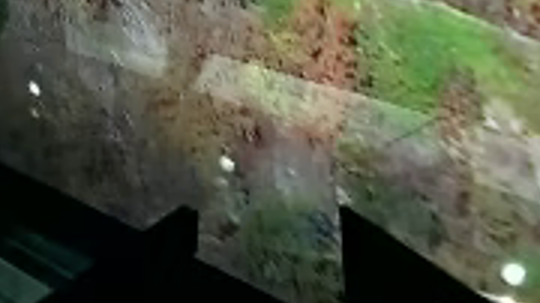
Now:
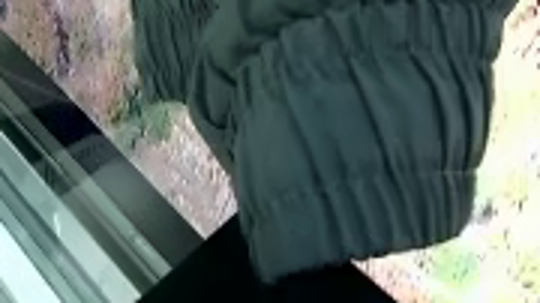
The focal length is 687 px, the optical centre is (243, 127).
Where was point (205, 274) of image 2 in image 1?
on the gripper
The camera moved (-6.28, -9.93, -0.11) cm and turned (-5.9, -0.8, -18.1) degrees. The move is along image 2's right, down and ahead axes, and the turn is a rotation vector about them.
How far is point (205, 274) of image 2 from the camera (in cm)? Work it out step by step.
In image 1: it moves with the camera, so can't triangulate
Estimated depth ≈ 12.4 cm
